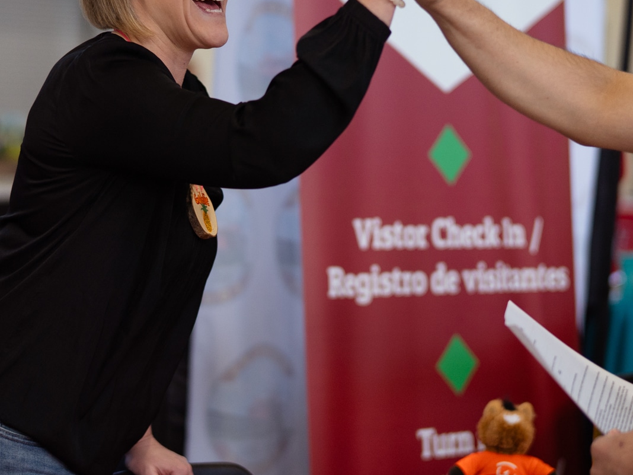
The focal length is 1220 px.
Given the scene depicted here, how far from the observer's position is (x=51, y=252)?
1.52 meters

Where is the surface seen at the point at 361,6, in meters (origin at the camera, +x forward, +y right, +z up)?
(1.48, 0.05, 0.28)

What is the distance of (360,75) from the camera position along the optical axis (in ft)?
4.69

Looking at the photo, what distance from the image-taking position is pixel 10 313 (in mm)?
1520

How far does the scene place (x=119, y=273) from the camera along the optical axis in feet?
5.00

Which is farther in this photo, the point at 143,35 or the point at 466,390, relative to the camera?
the point at 466,390

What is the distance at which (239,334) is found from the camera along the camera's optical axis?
284cm

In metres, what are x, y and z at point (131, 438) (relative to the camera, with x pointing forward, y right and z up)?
(1.60, -0.24, -0.26)

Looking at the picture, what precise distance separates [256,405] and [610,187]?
1.21 metres

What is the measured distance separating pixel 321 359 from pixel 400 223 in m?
0.39

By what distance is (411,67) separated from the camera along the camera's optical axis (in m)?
2.95

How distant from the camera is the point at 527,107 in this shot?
1696mm

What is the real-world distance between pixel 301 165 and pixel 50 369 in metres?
0.40

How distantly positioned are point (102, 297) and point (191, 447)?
1.36m

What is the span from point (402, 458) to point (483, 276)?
1.66 feet

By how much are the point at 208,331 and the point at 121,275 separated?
130cm

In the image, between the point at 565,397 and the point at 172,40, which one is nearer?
the point at 172,40

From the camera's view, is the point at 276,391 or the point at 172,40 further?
the point at 276,391

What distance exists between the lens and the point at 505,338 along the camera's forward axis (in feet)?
10.3

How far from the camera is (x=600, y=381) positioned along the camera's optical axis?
53.9 inches

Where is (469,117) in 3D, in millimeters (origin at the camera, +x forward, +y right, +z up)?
(3067, 383, 300)
